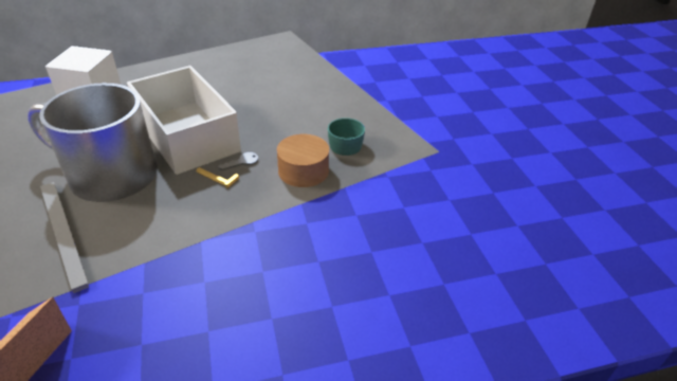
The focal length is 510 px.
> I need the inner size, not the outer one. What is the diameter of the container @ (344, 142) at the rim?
about 37 mm
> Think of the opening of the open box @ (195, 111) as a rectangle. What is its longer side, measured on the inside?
about 110 mm
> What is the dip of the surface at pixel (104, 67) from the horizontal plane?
about 89 degrees
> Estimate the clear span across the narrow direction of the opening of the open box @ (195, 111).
about 66 mm
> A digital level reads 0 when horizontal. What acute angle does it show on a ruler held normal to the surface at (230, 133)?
about 0 degrees
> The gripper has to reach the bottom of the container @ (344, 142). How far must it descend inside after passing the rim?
about 17 mm
